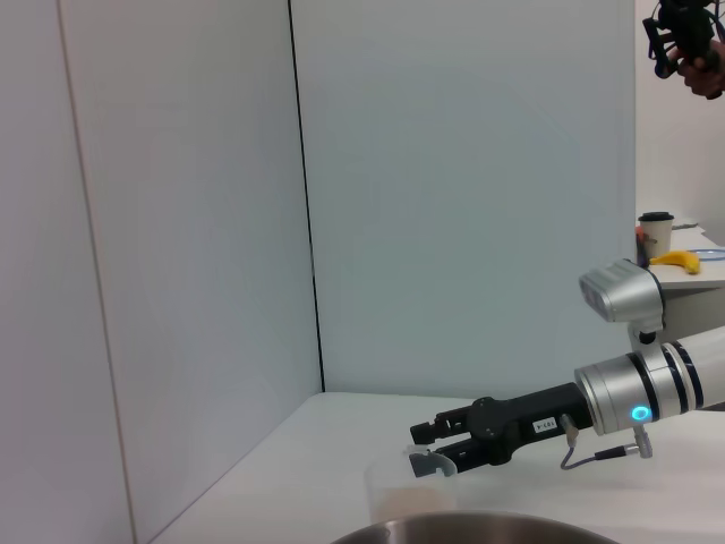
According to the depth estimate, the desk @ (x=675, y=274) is 68.4 inches from the camera.
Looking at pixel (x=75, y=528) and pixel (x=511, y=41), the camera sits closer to pixel (x=75, y=528).
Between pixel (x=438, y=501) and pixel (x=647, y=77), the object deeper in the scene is pixel (x=647, y=77).
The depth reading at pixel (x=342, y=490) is 26.0 inches.
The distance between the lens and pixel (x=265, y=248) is 31.3 inches.
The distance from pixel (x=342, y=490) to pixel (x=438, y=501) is 6.6 inches.
